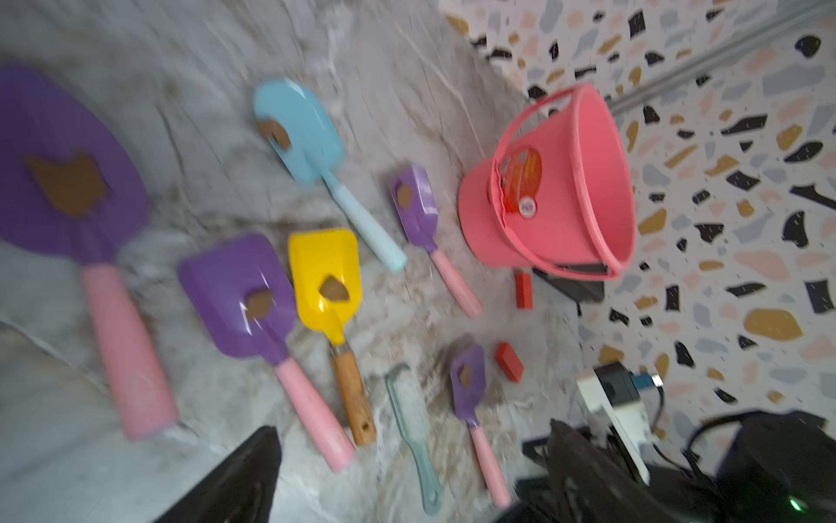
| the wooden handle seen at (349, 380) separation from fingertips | 0.19 meters |
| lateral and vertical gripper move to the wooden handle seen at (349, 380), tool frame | 0.06 meters left, 0.12 meters down |
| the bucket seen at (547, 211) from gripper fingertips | 0.30 meters |
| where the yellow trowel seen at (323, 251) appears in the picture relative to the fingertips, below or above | above |
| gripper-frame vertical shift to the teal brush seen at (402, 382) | 0.16 meters down |
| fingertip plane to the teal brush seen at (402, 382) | 0.18 meters |
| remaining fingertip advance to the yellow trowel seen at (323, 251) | 0.19 meters |
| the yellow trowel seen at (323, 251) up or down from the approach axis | down |
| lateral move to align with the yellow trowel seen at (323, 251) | 0.08 meters left |
